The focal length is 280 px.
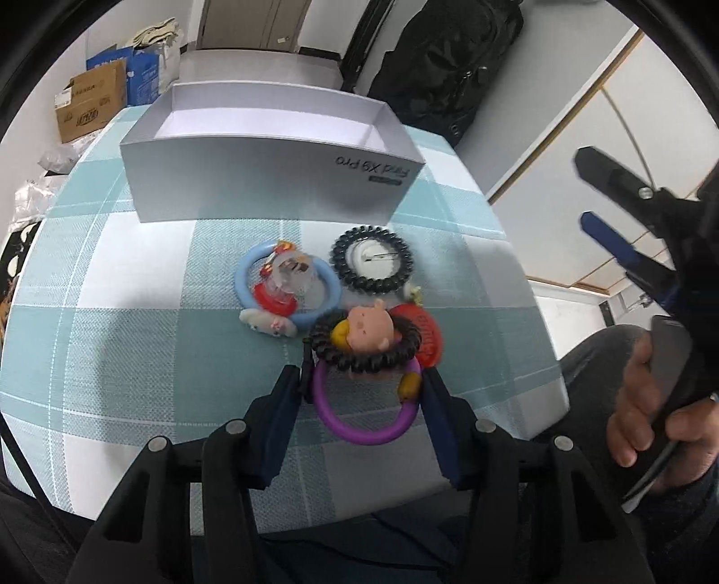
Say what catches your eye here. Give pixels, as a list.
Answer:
- purple ring [365, 416]
- red badge [427, 335]

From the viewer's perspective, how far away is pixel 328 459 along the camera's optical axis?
0.116 metres

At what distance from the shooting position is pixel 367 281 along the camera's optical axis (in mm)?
163

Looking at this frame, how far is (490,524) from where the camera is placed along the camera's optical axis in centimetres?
4.0

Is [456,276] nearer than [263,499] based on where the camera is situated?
No

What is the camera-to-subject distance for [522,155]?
1.144 ft

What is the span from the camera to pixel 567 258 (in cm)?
69.7

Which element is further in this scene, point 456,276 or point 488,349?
point 456,276

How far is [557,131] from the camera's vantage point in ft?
0.955

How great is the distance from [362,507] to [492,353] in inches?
5.32

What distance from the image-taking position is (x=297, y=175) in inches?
5.63

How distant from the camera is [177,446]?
6.4 centimetres

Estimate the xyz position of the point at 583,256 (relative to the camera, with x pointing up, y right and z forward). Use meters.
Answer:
(0.167, 0.756, 0.692)

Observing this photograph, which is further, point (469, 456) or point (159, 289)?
point (159, 289)

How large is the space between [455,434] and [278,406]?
0.188ft

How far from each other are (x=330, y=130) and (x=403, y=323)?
0.608ft

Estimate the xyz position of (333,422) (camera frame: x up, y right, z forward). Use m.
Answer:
(-0.046, -0.010, 0.102)
